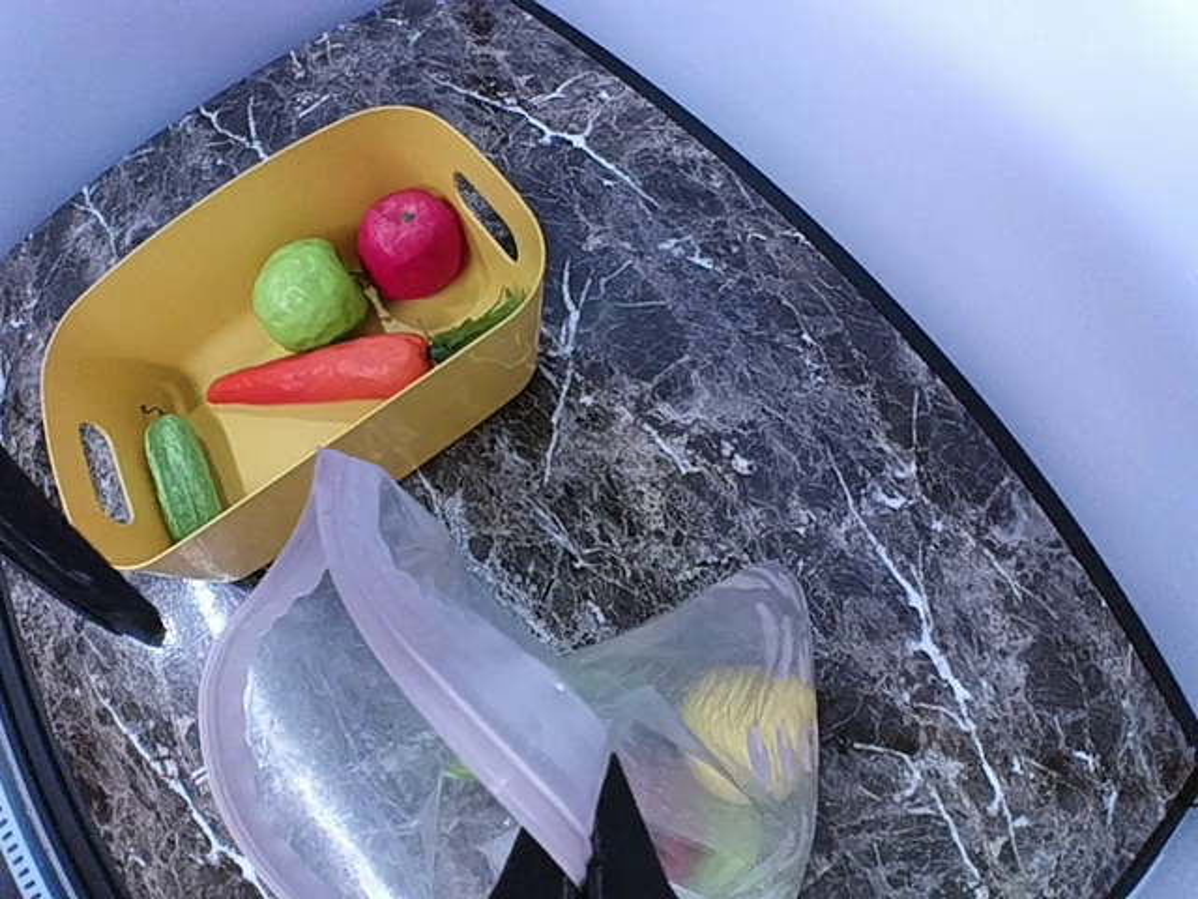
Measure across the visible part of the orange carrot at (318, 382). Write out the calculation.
Physical span ≈ 3.4 cm
Opposite edges: (317, 351), (320, 404)
Apparent span = √((320 - 317)² + (404 - 351)²) = 53 px
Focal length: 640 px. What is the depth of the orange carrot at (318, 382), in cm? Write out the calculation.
Distance = focal length · physical span / apparent span = 640 · 3.4 / 53 = 41.1 cm
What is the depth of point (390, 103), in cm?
53.0
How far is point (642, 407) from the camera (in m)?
0.417
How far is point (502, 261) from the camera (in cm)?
39.5
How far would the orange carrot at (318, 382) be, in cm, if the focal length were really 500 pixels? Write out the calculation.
Distance = focal length · physical span / apparent span = 500 · 3.4 / 53 = 32.1 cm
